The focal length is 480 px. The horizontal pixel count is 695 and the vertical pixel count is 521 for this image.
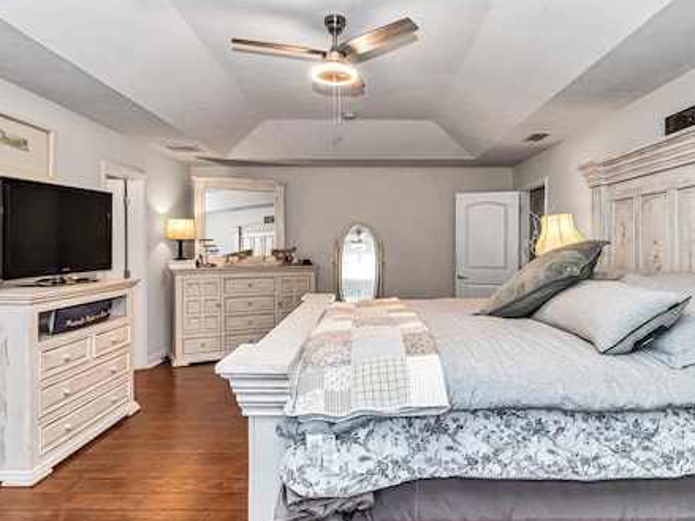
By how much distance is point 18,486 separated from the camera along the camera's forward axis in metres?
2.51

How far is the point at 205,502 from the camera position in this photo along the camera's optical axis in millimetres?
2264

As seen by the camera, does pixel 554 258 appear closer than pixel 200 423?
Yes

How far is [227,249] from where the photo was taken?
18.2ft

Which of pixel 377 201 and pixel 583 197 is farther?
pixel 377 201

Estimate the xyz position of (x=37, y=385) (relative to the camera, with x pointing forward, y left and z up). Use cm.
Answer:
(261, 161, -65)

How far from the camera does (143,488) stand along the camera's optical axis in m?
2.43

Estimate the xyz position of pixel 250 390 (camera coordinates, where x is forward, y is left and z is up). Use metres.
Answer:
(1.44, 0.28, -0.38)

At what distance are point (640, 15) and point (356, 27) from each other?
1.44 metres

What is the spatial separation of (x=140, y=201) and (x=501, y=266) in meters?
3.83

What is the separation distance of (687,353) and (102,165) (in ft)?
13.5

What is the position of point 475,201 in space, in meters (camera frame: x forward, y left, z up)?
(5.43, -1.50, 0.68)

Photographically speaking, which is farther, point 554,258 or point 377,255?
point 377,255

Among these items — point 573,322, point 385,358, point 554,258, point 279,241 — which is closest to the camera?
point 385,358

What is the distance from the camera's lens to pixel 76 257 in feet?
10.7

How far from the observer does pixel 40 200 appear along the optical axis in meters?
2.94

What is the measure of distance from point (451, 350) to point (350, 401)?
1.23 ft

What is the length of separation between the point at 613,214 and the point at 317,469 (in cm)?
260

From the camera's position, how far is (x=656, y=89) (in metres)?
2.72

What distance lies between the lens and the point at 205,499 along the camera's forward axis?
2.29 metres

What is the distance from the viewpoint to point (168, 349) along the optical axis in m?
5.31

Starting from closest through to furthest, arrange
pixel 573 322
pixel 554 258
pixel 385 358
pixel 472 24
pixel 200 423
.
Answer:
pixel 385 358, pixel 573 322, pixel 554 258, pixel 472 24, pixel 200 423

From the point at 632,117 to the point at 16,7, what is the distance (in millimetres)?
3441
